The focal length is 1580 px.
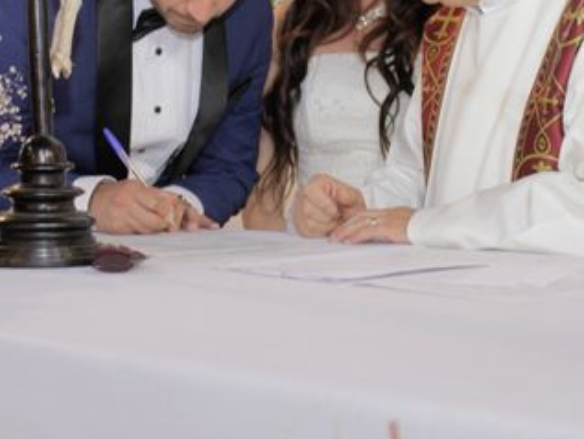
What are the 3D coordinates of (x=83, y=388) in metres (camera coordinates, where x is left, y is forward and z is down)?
(0.24, 1.83, 0.20)

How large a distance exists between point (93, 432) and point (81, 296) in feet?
1.59

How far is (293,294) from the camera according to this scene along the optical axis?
2.27m

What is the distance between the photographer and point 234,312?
6.88ft

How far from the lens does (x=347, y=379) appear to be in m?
1.64

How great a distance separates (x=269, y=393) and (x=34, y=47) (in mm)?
1250

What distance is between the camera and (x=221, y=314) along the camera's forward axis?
6.84ft

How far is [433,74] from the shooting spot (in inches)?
152

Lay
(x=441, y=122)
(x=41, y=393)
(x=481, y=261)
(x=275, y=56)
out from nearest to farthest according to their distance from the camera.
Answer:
1. (x=41, y=393)
2. (x=481, y=261)
3. (x=441, y=122)
4. (x=275, y=56)

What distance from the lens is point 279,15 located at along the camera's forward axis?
462 centimetres

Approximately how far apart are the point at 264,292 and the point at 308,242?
887 mm

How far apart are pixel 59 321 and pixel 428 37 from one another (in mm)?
2082

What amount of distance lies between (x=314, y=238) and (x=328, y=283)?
95 cm

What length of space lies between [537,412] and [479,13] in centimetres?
229

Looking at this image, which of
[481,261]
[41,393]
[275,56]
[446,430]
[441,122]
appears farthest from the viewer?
[275,56]

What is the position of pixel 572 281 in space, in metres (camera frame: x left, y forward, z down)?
(-0.42, 2.37, 0.09)

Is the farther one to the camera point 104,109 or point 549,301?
point 104,109

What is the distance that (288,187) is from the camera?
4.70m

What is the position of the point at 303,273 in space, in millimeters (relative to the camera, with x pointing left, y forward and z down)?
(-17, 2490, 85)

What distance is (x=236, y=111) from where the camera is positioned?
13.4 ft

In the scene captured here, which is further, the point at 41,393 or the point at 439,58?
the point at 439,58

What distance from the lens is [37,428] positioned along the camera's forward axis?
74.6 inches
